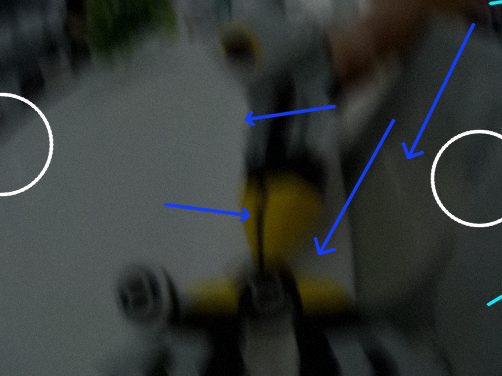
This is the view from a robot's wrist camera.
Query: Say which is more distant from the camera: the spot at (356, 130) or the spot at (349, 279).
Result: the spot at (356, 130)
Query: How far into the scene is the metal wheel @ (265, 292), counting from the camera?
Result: 121mm
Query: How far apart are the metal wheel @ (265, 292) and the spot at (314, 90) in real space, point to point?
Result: 125mm
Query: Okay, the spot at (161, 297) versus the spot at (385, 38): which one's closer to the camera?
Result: the spot at (161, 297)
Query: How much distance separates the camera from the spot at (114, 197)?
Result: 210mm
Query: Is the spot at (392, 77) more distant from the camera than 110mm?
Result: yes
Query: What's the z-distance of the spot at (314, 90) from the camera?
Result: 127mm
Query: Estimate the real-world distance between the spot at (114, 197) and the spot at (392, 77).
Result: 326mm
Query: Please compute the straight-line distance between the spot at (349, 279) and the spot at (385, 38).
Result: 218mm
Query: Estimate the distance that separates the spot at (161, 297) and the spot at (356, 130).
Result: 261mm
